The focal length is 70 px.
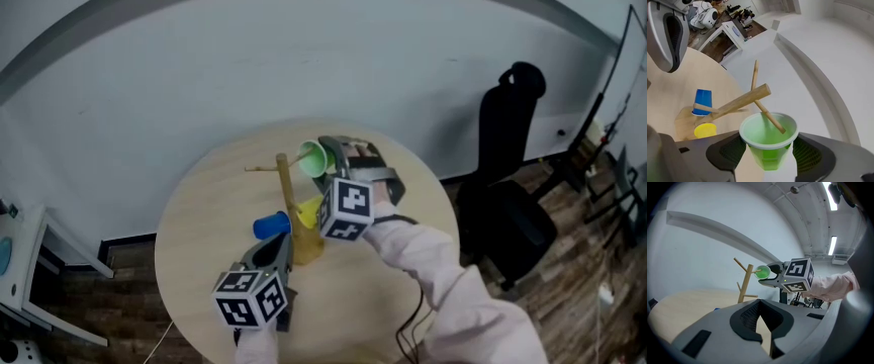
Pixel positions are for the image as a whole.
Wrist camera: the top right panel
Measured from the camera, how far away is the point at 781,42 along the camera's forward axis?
47.05 inches

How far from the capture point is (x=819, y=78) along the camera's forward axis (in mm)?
562

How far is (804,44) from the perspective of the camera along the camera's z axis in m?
0.71

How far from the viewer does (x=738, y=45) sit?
1.18 m

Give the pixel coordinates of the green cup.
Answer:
[768, 143]

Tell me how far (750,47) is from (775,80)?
960 mm

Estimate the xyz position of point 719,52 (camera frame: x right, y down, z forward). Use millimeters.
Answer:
(-1158, -1066, 1779)

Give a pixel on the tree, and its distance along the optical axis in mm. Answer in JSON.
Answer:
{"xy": [740, 102], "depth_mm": 127}

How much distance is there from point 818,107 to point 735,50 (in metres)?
1.52

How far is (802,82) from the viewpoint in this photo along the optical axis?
2.230 feet

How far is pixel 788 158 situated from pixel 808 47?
1135 mm

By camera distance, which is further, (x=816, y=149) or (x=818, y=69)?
(x=818, y=69)

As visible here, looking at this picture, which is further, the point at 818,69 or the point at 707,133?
the point at 818,69

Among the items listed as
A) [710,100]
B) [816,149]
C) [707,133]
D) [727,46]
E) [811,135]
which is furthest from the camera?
[727,46]

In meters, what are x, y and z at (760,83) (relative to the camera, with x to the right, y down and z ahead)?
(0.005, -0.097, 0.942)

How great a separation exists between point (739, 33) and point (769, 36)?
0.75 metres

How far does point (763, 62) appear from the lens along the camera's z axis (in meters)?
1.13

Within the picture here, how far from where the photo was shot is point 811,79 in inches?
25.27

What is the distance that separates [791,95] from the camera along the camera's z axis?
681mm
